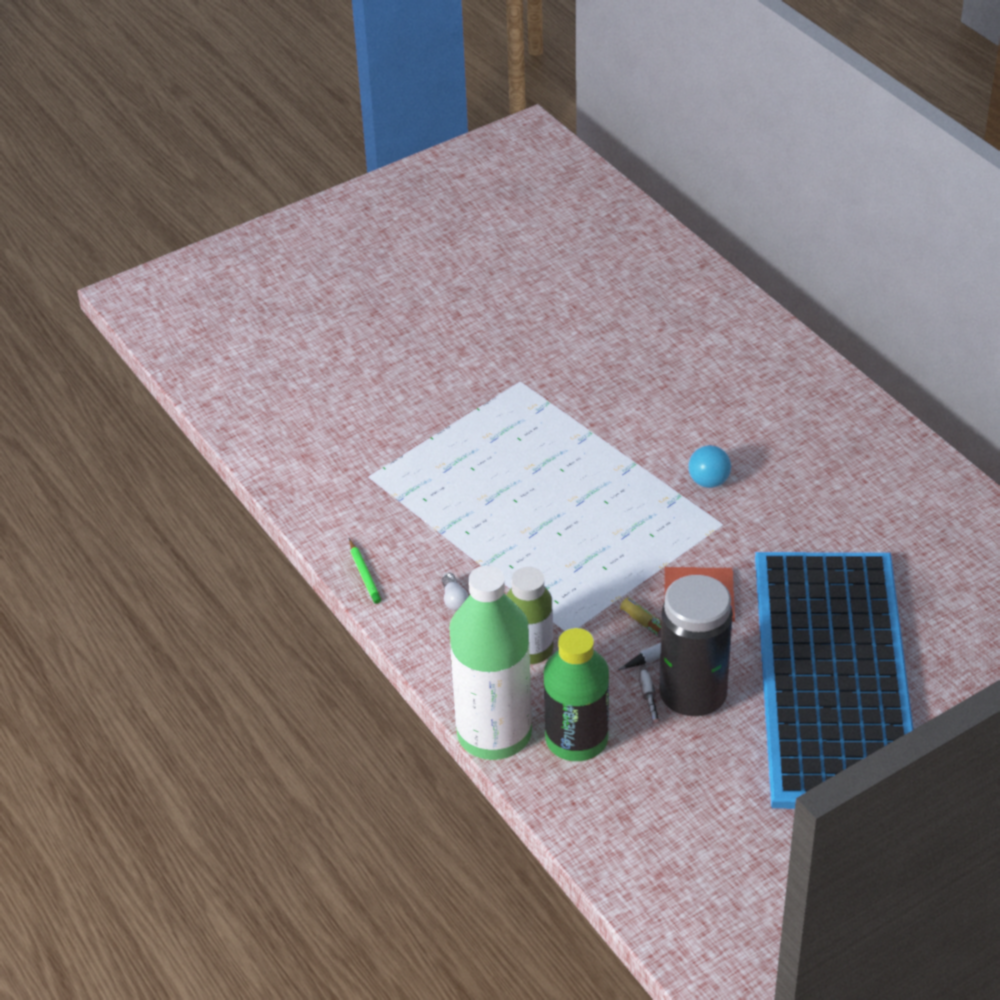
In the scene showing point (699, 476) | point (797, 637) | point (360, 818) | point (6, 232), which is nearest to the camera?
point (797, 637)

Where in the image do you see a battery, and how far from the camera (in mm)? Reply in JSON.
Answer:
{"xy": [641, 616], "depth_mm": 2023}

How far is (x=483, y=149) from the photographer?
2587mm

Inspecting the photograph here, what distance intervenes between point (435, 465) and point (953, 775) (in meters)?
0.875

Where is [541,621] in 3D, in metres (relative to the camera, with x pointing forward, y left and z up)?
(1.964, -0.038, -0.111)

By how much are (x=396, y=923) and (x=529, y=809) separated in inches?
35.48

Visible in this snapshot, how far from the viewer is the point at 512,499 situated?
7.081 feet

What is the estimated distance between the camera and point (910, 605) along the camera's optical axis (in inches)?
80.33

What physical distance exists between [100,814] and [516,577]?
1121 mm

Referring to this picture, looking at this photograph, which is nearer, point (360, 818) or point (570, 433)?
point (570, 433)

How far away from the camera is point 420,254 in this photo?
2.446 m

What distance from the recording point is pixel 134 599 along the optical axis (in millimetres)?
3144

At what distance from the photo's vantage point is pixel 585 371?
2.294 metres

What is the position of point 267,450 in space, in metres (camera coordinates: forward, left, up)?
(2.221, 0.240, 0.051)

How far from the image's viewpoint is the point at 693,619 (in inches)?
73.23

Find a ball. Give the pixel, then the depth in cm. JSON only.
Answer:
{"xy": [709, 466], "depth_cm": 213.2}

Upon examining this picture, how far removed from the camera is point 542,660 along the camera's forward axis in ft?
6.570

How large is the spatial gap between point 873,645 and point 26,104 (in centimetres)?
257.6

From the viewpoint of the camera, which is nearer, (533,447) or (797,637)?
(797,637)
